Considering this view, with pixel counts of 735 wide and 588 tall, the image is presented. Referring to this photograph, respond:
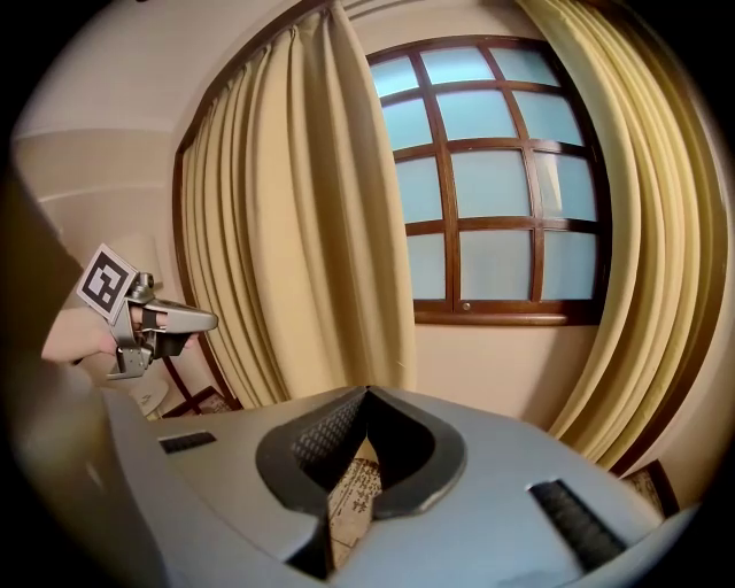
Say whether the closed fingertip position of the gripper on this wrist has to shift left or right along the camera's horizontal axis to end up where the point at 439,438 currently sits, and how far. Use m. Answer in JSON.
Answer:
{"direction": "right", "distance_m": 0.034}

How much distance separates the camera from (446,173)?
18.10 inches

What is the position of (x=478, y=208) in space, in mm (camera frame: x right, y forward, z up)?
(342, 454, 270)

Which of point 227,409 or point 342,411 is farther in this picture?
point 227,409

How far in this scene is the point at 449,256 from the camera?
53.0 centimetres

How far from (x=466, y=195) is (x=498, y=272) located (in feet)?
0.871

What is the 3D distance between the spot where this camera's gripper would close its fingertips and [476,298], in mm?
565

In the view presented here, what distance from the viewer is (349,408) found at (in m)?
0.085

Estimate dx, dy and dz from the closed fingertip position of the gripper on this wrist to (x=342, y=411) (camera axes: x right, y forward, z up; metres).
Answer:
(-0.006, -0.027, -0.008)

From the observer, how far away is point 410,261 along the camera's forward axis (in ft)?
1.930

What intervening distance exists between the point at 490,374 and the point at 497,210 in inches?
22.89

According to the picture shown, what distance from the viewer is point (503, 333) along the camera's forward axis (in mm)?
497

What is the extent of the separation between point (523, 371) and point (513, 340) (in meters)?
0.152

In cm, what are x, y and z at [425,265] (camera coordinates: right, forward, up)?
(19.5, 57.1, 9.9)

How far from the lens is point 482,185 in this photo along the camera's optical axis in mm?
427

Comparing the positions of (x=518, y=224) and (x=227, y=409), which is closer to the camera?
(x=518, y=224)

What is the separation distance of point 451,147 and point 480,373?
0.805 metres

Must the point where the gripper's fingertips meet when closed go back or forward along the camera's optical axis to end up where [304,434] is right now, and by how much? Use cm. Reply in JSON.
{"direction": "back", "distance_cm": 5.0}

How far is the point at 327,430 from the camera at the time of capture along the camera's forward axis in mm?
69

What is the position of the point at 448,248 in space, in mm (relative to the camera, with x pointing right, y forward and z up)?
(261, 525, 151)

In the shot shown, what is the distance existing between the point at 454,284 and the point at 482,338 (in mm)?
218

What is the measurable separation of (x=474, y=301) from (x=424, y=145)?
553 mm

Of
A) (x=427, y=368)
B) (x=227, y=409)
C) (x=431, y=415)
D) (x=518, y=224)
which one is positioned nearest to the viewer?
(x=431, y=415)

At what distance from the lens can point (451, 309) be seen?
0.565 metres

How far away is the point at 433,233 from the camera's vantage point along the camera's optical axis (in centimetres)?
53.2

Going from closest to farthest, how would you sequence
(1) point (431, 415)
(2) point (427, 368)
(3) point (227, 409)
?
(1) point (431, 415) → (2) point (427, 368) → (3) point (227, 409)
